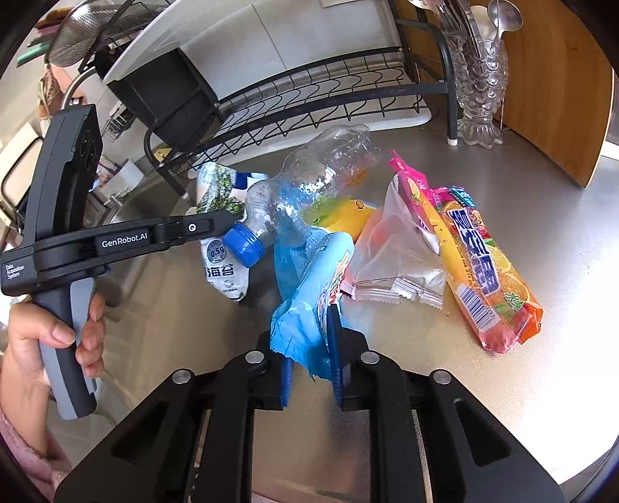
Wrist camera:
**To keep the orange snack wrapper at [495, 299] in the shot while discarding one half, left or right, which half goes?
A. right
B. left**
B.

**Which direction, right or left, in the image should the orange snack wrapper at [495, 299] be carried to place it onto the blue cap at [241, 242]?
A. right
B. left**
B.

